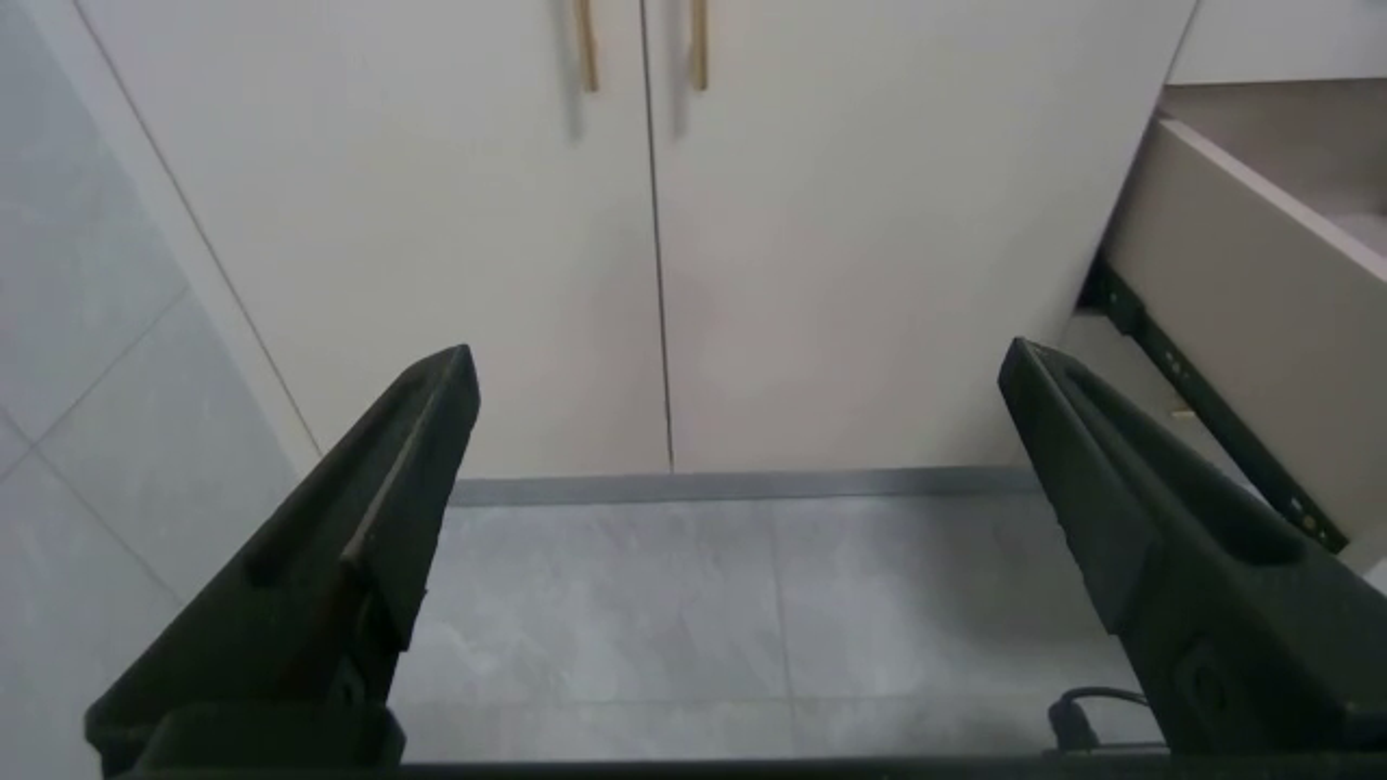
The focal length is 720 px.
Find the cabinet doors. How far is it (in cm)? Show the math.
Location: (870, 196)
Edges: (659, 235), (1099, 235)
Apparent span = 1099 - 659 = 440 px
True span ≈ 39.1 cm
Depth = focal length · true span / apparent span = 720 · 39.1 / 440 = 64.0 cm
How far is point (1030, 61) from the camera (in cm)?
52.8
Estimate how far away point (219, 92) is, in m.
0.521
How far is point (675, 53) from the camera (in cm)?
51.8
